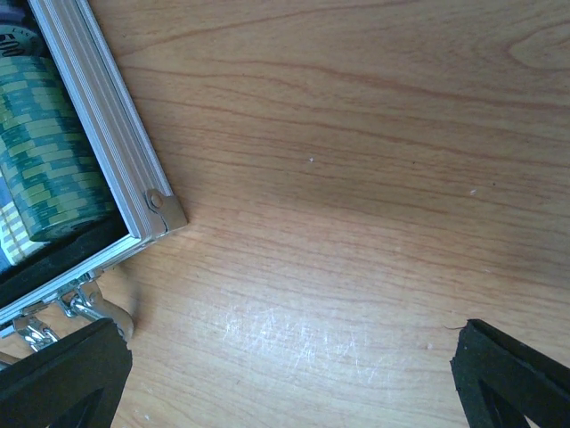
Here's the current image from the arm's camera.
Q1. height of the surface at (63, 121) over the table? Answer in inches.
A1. It's 1.2 inches up.

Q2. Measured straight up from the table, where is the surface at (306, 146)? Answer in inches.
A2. Its height is 0.0 inches.

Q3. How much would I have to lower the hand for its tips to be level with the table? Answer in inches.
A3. The tips are 2.0 inches up.

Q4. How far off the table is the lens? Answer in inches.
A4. It's 5.3 inches up.

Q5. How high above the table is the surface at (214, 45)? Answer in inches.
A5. Its height is 0.0 inches.

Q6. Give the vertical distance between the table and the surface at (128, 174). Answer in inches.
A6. Its height is 1.0 inches.

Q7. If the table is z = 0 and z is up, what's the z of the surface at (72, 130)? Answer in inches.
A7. Its height is 1.2 inches.

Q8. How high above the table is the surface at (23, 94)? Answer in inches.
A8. It's 1.5 inches up.

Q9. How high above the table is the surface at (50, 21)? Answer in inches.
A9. Its height is 1.2 inches.

